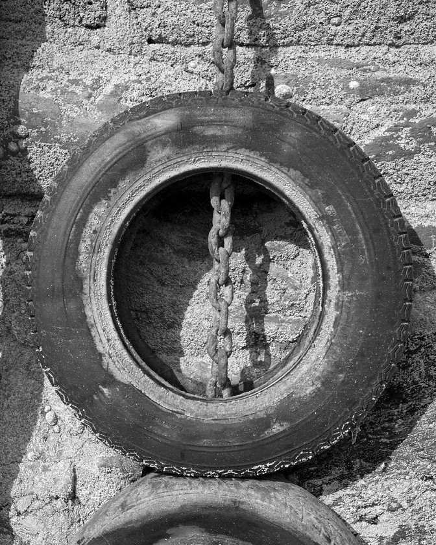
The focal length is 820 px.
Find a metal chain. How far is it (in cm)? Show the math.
Position in the image: (221, 283)
Endpoints: (215, 396), (225, 172)
Span in pixels = sqrt((225 - 215)**2 + (396 - 172)**2) = 224 px
Actual span ~ 44.9 cm
Depth = focal length * actual span / span in pixels = 820 * 44.9 / 224 = 164.4 cm
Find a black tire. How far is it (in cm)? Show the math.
Position in the image: (329, 340)
Endpoints: (54, 185), (386, 379)
Span in pixels = sqrt((386 - 54)**2 + (379 - 185)**2) = 385 px
Actual span ~ 74.3 cm
Depth = focal length * actual span / span in pixels = 820 * 74.3 / 385 = 158.2 cm
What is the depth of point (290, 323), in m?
1.79
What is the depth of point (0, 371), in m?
1.81
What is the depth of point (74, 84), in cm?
173.8
